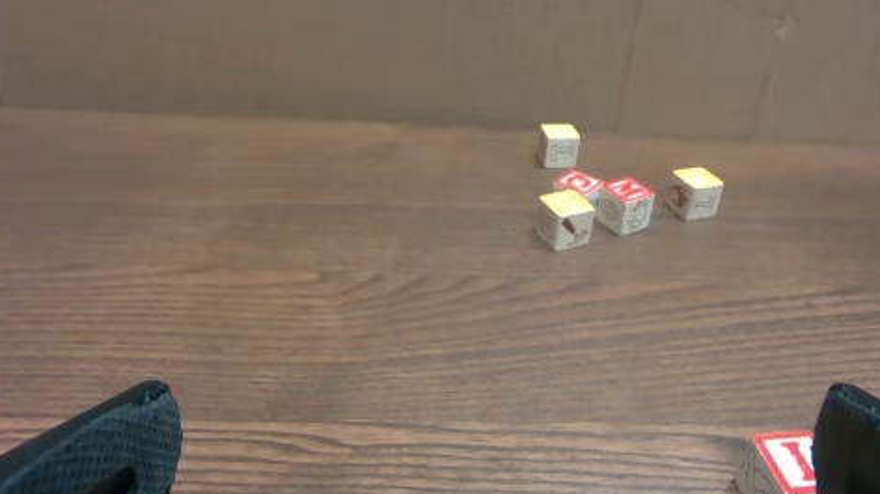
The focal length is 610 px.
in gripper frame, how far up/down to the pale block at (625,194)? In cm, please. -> For the arm to point straight at the pale block at (625,194), its up/down shift in gripper coordinates is 12.1 cm down.
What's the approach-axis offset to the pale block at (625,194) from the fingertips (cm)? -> Estimated 33.7 cm.
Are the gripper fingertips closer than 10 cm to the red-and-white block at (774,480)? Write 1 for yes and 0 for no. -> 0
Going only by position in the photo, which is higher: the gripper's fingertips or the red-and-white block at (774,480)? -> The gripper's fingertips are higher in the photo.
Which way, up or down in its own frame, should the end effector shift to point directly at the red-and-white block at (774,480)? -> To aim directly at the red-and-white block at (774,480), the end effector must shift, in its own frame, down.
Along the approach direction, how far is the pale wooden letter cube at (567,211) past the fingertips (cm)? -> Looks like 30.9 cm.
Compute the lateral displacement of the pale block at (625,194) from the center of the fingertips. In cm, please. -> Probably 10.2 cm to the right.
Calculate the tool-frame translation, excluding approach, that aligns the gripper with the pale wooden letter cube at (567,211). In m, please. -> Move the gripper 0.055 m to the right and 0.121 m down.
